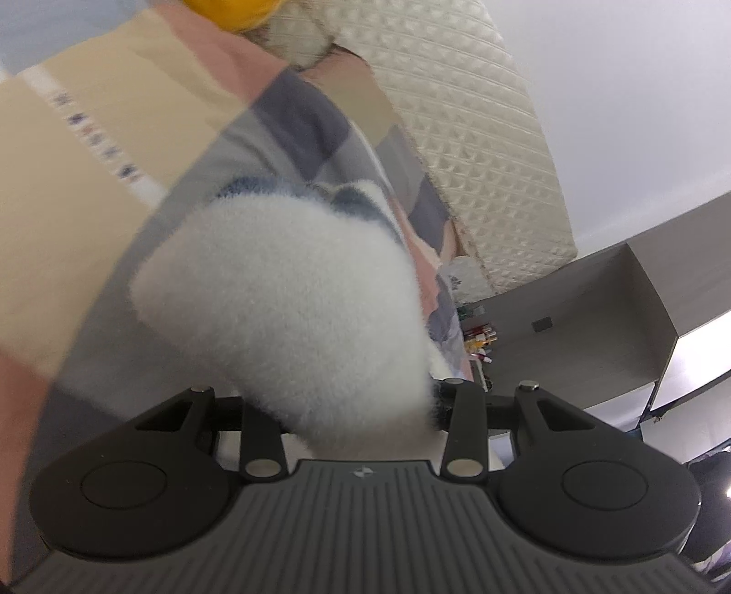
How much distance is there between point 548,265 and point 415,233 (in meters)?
0.679

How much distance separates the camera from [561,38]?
649 millimetres

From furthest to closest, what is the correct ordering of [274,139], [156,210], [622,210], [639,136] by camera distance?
[622,210]
[639,136]
[274,139]
[156,210]

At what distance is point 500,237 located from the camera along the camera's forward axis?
1.046m

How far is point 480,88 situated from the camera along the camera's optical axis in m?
0.729

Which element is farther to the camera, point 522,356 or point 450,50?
point 522,356

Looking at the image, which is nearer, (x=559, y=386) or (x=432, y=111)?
(x=432, y=111)

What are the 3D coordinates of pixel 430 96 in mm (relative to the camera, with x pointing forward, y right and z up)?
(750, 164, 475)

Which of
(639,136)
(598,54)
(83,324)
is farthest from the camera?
(639,136)

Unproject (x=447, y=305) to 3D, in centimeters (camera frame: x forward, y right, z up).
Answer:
(84.4, 20.6, -4.6)

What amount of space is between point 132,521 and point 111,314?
0.258 metres

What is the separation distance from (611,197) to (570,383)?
2.564ft

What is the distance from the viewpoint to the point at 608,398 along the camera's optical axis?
1087 millimetres

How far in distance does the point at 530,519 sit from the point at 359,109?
738 millimetres

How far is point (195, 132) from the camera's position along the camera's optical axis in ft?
1.222

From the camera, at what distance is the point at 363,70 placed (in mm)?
665

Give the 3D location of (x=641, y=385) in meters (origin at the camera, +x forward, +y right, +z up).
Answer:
(1.016, 1.129, -0.401)

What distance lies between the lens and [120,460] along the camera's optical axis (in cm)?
5.2

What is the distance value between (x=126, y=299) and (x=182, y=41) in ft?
1.318

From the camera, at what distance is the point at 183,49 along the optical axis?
1.187 ft

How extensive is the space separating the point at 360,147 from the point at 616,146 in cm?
93.5

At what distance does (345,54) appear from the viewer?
25.35 inches

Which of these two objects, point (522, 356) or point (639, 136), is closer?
point (639, 136)
